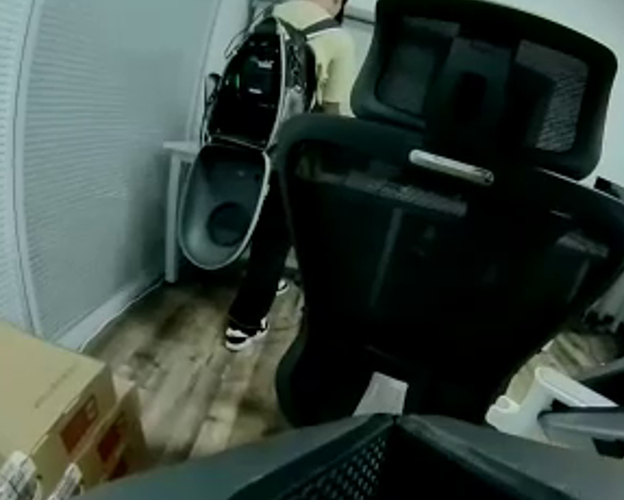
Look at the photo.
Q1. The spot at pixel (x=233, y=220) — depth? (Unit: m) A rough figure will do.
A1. 1.16 m

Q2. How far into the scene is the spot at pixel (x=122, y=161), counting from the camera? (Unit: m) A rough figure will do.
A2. 1.37 m

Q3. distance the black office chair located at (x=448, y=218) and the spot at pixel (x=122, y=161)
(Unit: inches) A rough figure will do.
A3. 57 in

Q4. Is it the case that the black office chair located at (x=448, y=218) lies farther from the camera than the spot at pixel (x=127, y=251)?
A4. no

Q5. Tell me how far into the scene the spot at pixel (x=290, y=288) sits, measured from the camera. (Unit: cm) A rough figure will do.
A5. 206 cm

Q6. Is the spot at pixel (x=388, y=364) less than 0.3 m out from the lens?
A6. no

